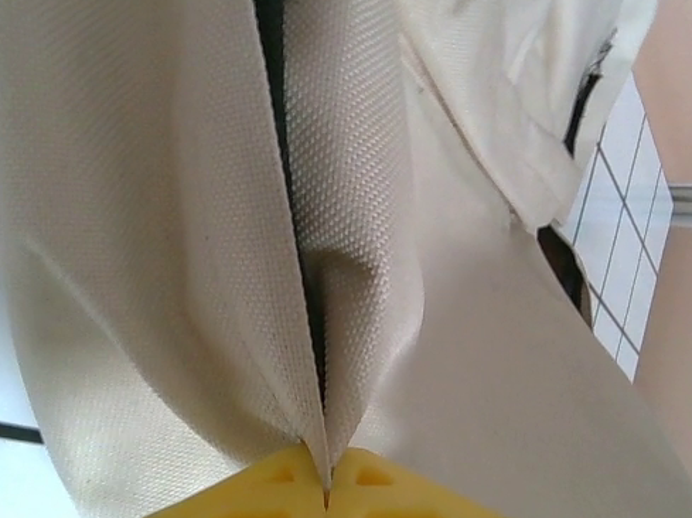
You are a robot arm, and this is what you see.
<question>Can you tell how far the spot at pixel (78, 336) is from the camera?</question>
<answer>~4.8 inches</answer>
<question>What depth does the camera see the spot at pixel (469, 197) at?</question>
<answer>~11.5 inches</answer>
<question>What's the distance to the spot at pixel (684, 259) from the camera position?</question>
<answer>~28.8 inches</answer>
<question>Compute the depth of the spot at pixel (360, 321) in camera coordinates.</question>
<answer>~3.3 inches</answer>
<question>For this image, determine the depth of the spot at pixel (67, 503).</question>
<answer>~6.1 inches</answer>
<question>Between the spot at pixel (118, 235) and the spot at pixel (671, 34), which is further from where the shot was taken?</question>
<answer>the spot at pixel (671, 34)</answer>
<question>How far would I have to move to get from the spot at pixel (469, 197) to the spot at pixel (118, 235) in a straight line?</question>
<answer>~8.4 inches</answer>
